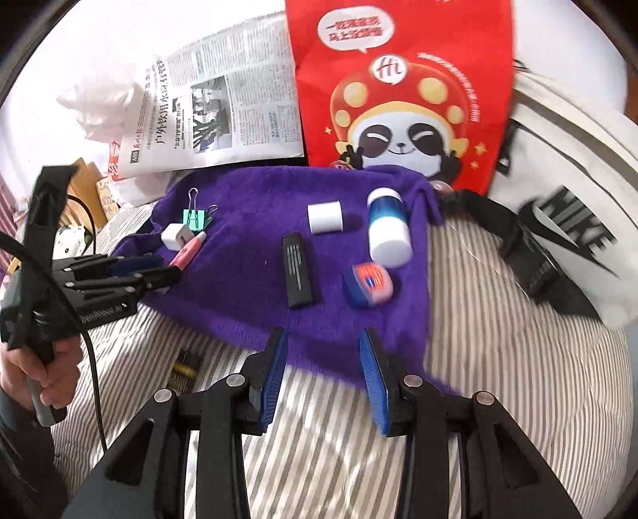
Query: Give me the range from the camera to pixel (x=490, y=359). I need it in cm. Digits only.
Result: 15.1
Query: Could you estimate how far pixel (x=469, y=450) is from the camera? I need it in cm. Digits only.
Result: 4.8
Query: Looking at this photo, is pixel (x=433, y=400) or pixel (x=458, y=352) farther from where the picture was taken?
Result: pixel (x=458, y=352)
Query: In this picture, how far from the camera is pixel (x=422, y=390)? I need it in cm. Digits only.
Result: 6.8
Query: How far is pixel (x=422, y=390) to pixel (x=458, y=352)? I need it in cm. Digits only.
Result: 11.8
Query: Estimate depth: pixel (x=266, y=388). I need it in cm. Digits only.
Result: 7.4
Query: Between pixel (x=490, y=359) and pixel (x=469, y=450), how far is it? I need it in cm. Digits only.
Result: 13.7
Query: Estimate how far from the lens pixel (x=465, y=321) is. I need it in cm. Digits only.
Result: 17.5
